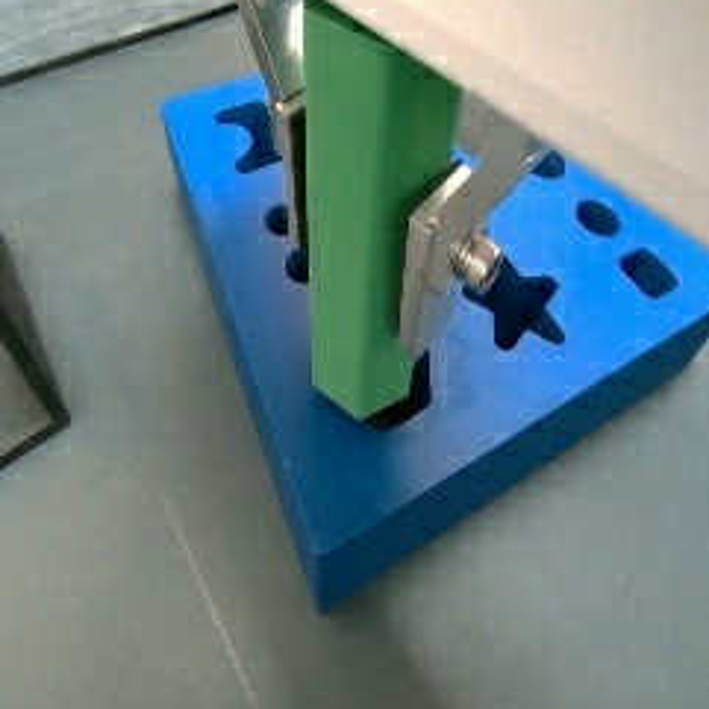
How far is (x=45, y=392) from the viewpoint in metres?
0.203

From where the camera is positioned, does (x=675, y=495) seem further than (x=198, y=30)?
No

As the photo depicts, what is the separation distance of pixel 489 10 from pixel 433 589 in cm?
16.8

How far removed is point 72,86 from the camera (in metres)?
0.363

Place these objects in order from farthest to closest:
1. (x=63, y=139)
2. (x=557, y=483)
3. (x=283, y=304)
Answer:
(x=63, y=139), (x=557, y=483), (x=283, y=304)

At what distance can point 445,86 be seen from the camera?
106 mm

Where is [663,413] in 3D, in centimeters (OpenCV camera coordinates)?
(16.3, 2.3, 24.3)

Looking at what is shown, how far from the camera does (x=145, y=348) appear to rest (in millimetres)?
244

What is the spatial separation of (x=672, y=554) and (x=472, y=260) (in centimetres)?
16.8

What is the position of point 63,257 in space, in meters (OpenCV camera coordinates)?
(-0.177, -0.044, 0.273)

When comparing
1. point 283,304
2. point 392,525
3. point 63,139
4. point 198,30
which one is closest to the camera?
point 392,525

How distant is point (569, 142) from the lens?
2.69 inches

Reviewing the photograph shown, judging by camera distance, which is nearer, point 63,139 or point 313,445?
point 313,445

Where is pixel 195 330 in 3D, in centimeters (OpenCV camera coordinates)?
(-8.8, -1.0, 25.1)

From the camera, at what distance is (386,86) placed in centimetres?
9.8

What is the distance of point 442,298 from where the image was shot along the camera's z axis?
5.27 inches

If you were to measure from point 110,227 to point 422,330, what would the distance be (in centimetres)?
23.7

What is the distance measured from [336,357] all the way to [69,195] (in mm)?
247

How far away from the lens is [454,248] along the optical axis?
0.389 feet

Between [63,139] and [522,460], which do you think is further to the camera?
[63,139]

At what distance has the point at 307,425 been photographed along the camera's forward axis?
6.68 inches

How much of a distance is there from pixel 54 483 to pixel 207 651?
95 millimetres

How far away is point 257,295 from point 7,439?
0.422 feet
